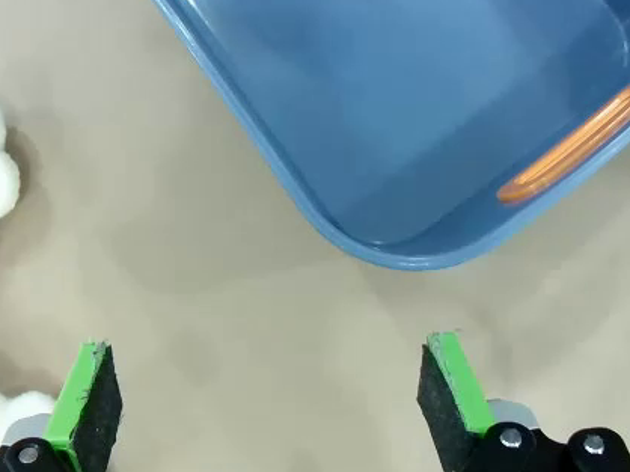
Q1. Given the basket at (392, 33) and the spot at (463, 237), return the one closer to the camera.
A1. the spot at (463, 237)

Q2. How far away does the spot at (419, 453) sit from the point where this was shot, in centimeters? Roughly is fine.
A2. 24 centimetres

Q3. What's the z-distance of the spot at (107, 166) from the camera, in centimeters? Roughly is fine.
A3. 25 centimetres

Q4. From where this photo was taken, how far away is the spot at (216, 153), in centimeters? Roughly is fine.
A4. 25 centimetres

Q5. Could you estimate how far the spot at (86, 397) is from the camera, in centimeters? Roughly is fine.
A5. 11 centimetres

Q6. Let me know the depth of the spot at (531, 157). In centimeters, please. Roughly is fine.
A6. 24 centimetres

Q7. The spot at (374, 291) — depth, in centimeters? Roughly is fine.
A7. 25 centimetres

